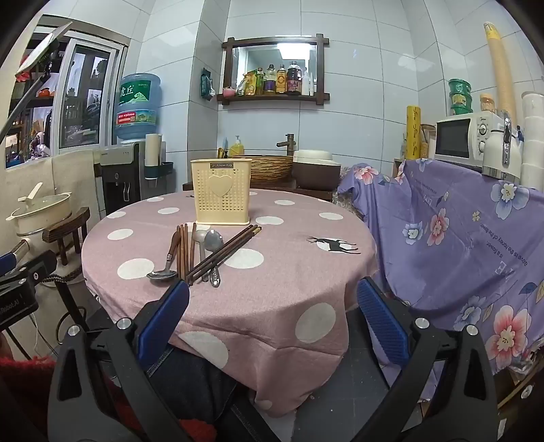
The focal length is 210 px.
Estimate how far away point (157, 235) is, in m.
0.418
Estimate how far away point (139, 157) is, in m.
0.875
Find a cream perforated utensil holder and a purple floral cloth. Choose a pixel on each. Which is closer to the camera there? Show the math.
Cream perforated utensil holder: at (220, 181), depth ≈ 46.1 cm
Purple floral cloth: at (446, 238), depth ≈ 57.6 cm
Compare the depths: 46.1 < 57.6
Closer: cream perforated utensil holder
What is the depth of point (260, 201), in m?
0.730
